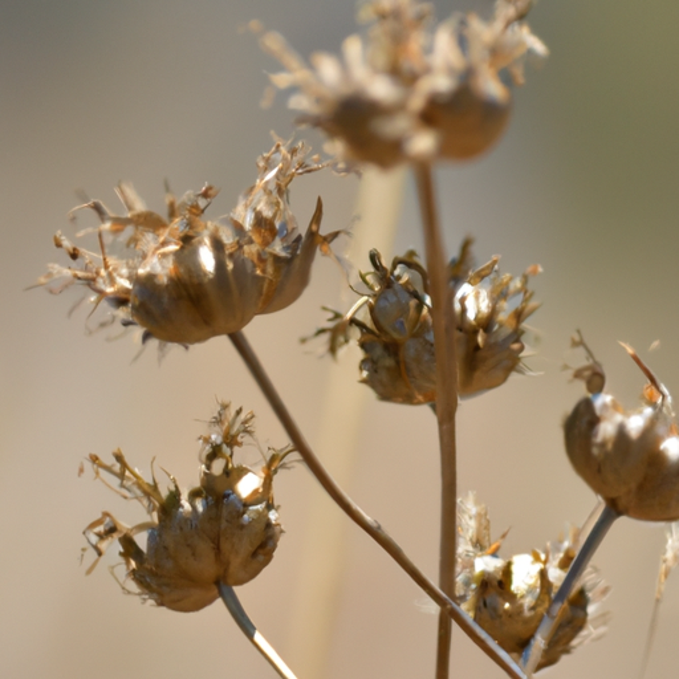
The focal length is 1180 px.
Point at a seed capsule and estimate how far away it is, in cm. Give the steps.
Location: (203, 256)
Opposite edges: (52, 291), (320, 222)
Size in the image = √((320 - 52)² + (291 - 222)²) = 277 px
Physical size ≈ 1.5 cm
Distance = focal length · physical size / size in the image = 1180 · 1.5 / 277 = 6.4 cm
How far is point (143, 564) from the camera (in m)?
0.067
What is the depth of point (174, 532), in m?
0.067
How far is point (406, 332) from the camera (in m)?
0.066
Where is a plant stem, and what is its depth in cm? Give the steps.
Location: (566, 590)
Opposite edges: (524, 670), (610, 508)
Size in the image = √((610 - 524)² + (670 - 508)²) = 183 px
Physical size ≈ 1.0 cm
Distance = focal length · physical size / size in the image = 1180 · 1.0 / 183 = 6.4 cm
